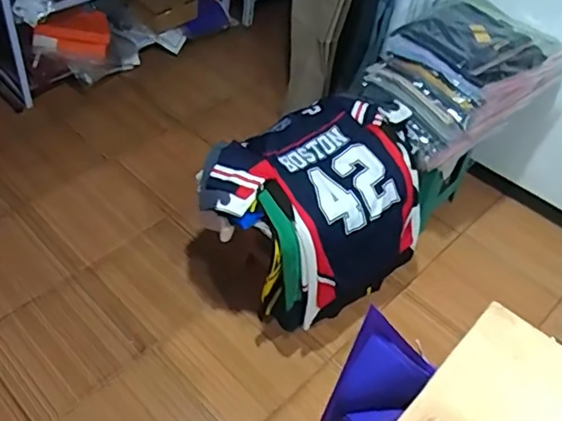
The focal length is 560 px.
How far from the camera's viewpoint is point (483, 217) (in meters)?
2.225

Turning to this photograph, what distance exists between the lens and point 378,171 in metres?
1.603

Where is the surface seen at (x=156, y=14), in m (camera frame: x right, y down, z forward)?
(-0.574, -0.904, 2.521)

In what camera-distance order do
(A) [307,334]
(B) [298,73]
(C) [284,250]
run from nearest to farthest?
1. (C) [284,250]
2. (A) [307,334]
3. (B) [298,73]

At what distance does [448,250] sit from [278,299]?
2.556 feet

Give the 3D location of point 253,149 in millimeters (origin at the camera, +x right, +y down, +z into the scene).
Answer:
(-81, -171, 1568)

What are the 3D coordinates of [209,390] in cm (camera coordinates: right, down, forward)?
(-21.4, 53.4, 163.7)

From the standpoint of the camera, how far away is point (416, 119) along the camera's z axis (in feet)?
5.653

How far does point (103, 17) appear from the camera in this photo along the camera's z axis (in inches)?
92.42

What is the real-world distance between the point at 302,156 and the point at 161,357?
28.75 inches

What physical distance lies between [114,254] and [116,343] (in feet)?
1.099

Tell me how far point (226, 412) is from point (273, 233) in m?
0.567

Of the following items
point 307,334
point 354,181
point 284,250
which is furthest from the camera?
point 307,334

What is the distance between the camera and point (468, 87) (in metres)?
1.676

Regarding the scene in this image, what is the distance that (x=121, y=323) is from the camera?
1704mm

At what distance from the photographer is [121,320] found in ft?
5.613

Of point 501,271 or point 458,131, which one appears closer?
point 458,131

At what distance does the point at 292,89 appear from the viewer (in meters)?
2.339

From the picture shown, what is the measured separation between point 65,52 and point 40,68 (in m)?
0.130

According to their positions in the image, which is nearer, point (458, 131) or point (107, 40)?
point (458, 131)

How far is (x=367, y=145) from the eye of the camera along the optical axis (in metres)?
1.612

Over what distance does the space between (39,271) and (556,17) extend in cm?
184.3

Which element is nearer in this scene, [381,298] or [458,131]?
[458,131]
